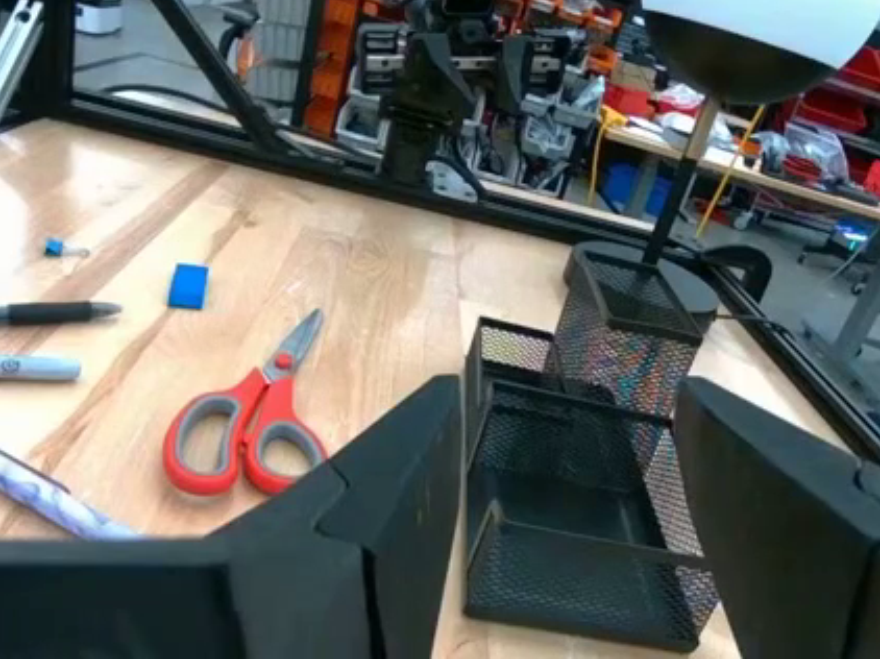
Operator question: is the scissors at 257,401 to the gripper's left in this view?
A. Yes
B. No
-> A.
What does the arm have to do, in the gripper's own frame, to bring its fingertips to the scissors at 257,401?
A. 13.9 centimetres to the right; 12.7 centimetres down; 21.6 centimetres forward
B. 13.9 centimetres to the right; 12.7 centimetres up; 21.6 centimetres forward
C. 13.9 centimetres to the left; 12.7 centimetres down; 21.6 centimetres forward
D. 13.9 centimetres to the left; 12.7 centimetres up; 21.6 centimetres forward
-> C.
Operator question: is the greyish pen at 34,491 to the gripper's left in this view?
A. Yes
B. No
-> A.
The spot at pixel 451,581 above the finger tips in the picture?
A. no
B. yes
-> A.
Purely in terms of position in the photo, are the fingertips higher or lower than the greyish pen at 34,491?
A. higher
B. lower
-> A.
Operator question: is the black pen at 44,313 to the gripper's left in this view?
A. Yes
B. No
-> A.
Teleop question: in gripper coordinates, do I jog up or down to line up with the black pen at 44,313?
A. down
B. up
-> A.
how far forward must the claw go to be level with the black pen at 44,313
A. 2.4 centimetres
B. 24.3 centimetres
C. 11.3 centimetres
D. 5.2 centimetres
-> B.
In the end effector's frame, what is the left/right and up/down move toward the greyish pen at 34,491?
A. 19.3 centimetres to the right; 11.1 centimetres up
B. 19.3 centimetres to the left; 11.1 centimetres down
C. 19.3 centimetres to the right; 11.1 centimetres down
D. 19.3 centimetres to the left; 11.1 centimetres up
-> B.
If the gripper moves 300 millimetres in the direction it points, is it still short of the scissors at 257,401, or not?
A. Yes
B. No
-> B.
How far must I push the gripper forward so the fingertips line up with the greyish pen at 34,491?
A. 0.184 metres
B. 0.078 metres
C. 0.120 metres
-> C.
